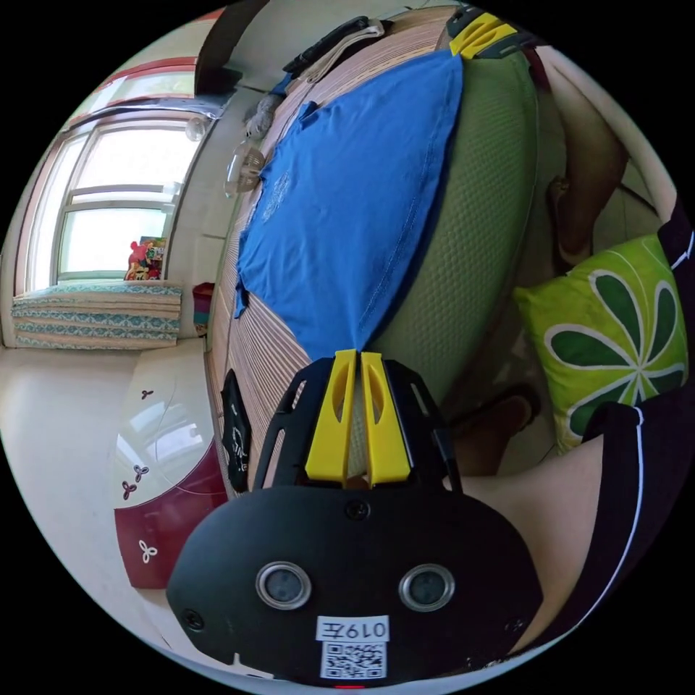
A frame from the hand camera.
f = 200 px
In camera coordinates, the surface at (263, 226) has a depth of 0.626m.
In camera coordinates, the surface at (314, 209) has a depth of 0.371m.
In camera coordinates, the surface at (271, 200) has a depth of 0.592m.
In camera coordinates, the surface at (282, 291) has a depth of 0.447m.
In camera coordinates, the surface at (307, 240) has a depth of 0.387m.
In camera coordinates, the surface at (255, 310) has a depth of 0.613m.
